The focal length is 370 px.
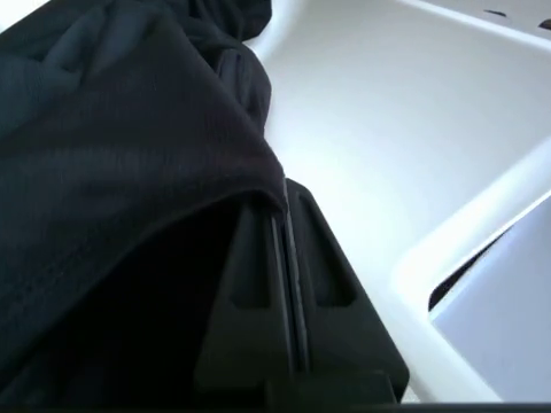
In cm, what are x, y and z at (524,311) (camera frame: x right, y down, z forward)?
(32.1, 13.6, 50.4)

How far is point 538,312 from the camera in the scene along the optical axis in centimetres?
49.0

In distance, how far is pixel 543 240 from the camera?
51.5 centimetres

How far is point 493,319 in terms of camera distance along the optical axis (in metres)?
0.527

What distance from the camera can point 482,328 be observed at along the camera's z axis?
0.534 metres

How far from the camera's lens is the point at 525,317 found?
500 millimetres

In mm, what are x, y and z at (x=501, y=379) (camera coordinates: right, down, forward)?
(288, 221, 495)

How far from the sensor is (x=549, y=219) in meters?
0.521

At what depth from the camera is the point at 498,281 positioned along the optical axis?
1.769 feet

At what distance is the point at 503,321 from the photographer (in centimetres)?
51.7

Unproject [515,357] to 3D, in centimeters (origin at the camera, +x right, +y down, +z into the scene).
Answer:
(30.4, 19.1, 49.2)

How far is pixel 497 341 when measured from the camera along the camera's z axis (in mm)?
514
